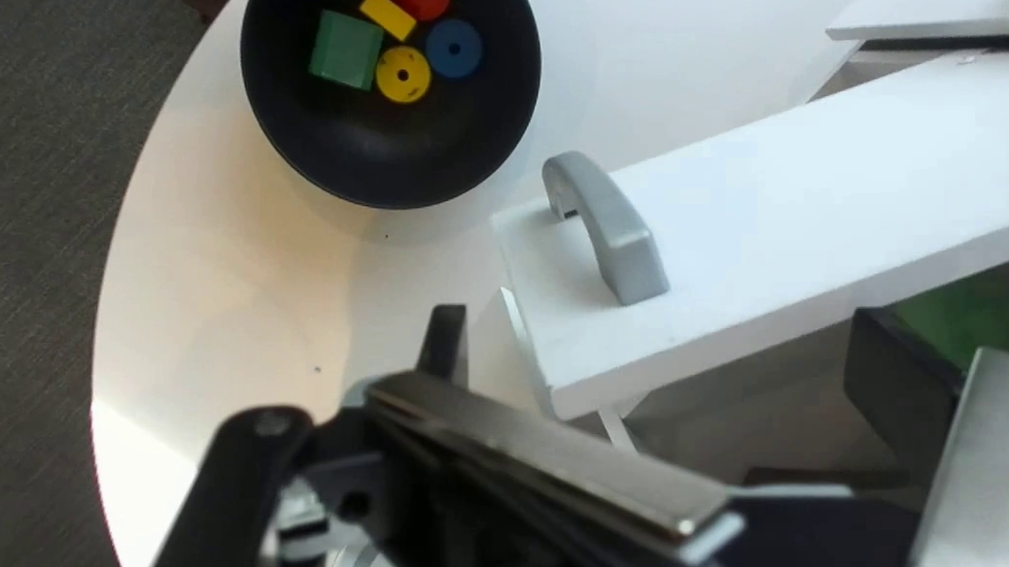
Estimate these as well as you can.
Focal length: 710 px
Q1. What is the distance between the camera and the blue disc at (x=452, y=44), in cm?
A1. 45.7 centimetres

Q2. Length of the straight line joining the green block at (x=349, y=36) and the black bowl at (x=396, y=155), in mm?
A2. 79 millimetres

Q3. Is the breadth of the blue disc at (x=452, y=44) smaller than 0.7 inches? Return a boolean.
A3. false

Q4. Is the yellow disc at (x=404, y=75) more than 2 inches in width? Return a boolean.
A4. false

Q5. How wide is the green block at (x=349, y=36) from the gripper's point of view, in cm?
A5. 3.7 centimetres

